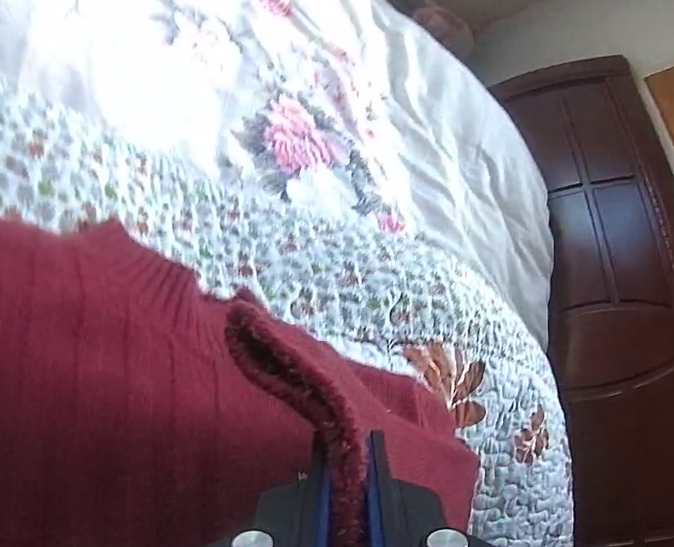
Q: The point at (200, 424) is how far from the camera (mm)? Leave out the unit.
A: 231
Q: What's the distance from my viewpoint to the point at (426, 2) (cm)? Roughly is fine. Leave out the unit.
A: 171
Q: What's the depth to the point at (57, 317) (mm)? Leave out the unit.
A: 205
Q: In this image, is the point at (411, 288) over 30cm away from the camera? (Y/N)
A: Y.
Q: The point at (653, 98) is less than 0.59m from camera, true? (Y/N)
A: N.
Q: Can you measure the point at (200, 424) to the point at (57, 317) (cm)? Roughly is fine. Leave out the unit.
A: 9
